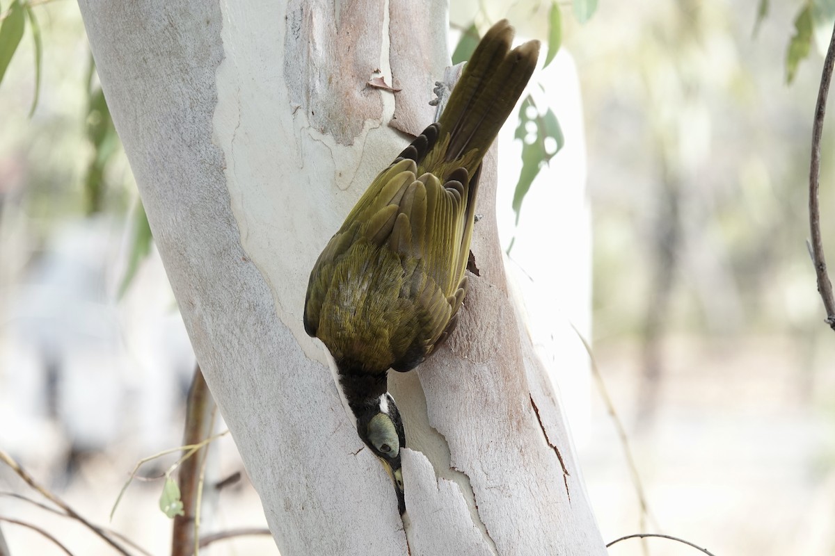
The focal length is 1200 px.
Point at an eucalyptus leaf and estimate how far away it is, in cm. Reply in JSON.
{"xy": [534, 146], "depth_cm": 82.0}
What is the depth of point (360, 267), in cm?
67.6
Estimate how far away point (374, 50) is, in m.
0.64
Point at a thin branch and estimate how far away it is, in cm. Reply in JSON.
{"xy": [619, 434], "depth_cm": 78.2}
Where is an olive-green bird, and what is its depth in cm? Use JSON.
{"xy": [410, 247], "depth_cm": 68.5}
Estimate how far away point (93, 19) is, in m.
0.65
